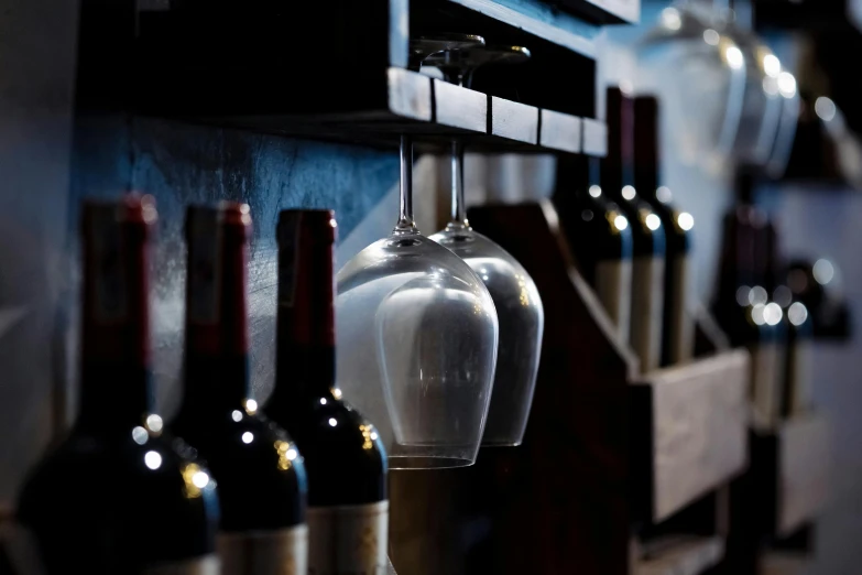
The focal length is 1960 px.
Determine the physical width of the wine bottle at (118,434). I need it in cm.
about 6.7 centimetres
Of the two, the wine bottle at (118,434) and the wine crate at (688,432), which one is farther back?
the wine crate
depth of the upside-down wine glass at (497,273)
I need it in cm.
about 116.9 centimetres
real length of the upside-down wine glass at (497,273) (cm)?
about 24.0 centimetres
